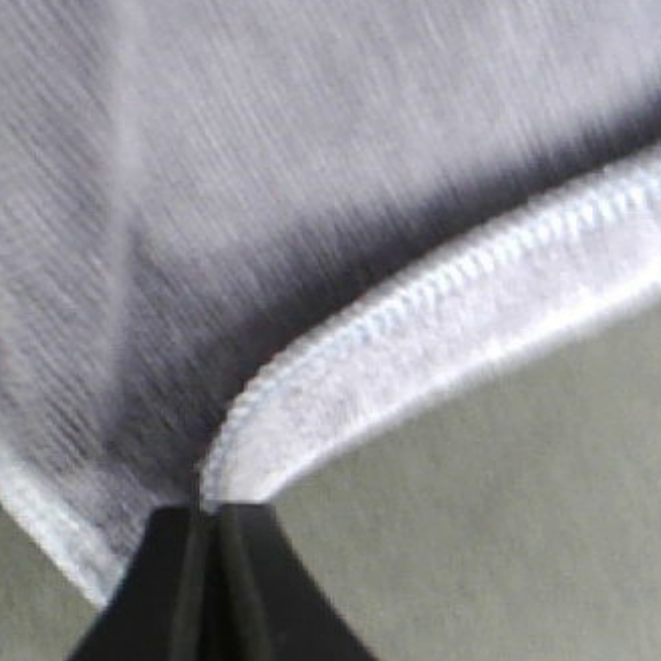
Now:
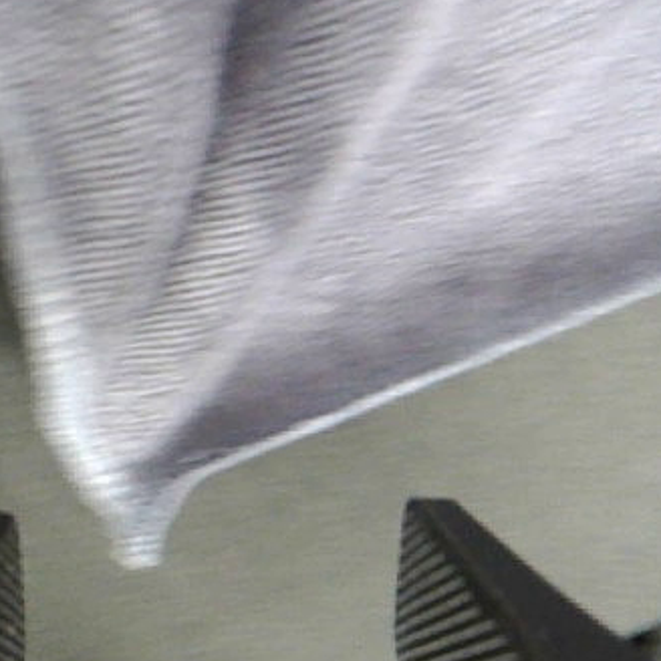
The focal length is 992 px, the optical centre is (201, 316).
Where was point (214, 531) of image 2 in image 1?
hidden
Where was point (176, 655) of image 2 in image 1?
out of view
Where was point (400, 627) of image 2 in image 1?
on the gripper
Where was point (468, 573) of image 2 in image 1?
on the gripper
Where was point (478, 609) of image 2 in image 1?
on the gripper
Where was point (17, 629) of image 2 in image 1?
on the gripper
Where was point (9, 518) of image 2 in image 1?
on the gripper
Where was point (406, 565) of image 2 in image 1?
on the gripper
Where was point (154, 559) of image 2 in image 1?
out of view
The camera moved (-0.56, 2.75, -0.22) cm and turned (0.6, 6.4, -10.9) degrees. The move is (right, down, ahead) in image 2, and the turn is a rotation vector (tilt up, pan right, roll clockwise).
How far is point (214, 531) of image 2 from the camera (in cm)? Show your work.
Match in image 1: hidden, so can't triangulate
Estimated depth ~ 20.1 cm
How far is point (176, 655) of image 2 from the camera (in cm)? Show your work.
Match in image 1: out of view, so can't triangulate
Estimated depth ~ 22.7 cm
